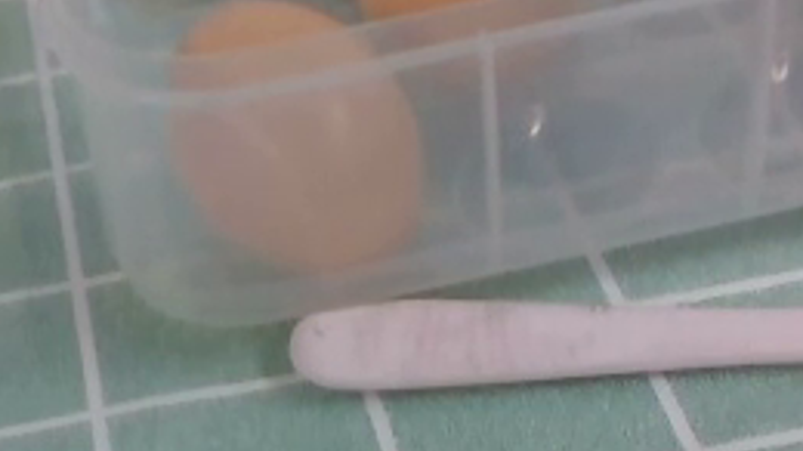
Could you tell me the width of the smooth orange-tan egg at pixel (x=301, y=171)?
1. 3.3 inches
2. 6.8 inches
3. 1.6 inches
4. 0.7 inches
3.
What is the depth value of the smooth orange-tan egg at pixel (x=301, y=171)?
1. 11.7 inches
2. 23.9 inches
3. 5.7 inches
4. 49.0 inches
1.
